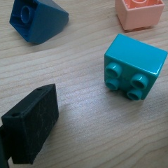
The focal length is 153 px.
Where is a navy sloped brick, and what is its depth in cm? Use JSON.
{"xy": [37, 21], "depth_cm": 11.5}
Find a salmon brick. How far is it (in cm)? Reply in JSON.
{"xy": [138, 12], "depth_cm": 12.0}
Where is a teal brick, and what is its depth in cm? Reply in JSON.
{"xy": [135, 71], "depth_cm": 8.4}
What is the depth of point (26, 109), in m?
0.06
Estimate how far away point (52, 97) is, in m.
0.08
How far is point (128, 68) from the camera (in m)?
0.09
